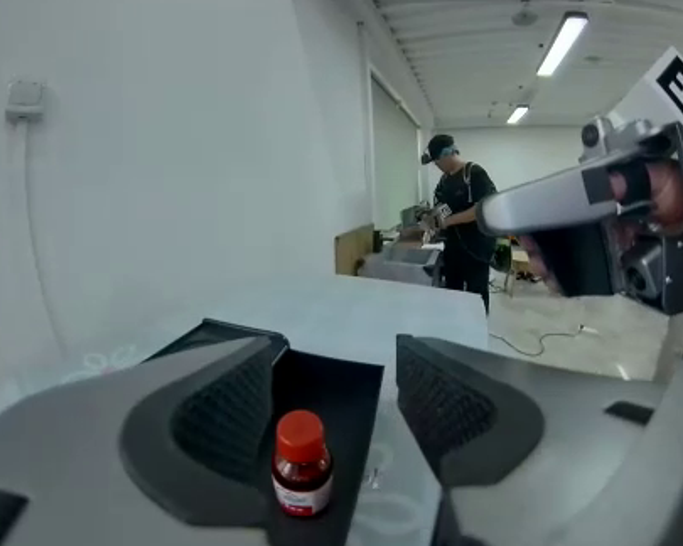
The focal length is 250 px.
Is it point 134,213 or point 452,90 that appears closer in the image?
point 134,213

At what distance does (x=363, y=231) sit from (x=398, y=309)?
1.34 m

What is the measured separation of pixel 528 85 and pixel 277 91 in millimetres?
4127

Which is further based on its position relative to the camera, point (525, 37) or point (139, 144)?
point (525, 37)

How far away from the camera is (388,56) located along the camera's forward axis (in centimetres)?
204.2

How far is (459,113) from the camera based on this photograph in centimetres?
404.9

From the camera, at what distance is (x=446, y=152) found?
141.5 cm

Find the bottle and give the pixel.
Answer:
[304,464]

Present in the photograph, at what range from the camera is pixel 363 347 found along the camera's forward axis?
17.19 inches

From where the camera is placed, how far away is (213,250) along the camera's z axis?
768mm

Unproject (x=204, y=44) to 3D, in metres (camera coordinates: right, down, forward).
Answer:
(-0.442, -0.710, 0.537)

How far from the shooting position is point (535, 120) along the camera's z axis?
3.64 metres

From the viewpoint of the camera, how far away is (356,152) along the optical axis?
167.9cm

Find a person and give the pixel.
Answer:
(461,218)

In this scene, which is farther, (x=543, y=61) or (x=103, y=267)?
(x=543, y=61)

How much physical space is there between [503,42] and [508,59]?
45.0cm

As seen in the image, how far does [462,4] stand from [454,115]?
315.0 centimetres

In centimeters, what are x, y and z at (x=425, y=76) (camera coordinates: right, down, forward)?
(124.0, -268.1, 279.4)

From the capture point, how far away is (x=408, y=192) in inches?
151.98
